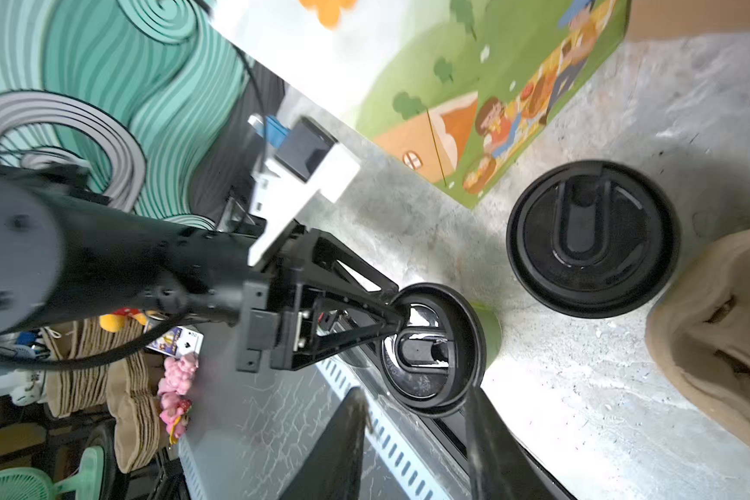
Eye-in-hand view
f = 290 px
[request] Must the end effector translate rightward to align with the brown pulp cup carrier at pixel 741,323?
[reply] Yes
[request] how far in front of the tool tip is the brown pulp cup carrier at pixel 741,323, along the approach
In centimeters, please.
[reply] 8.0
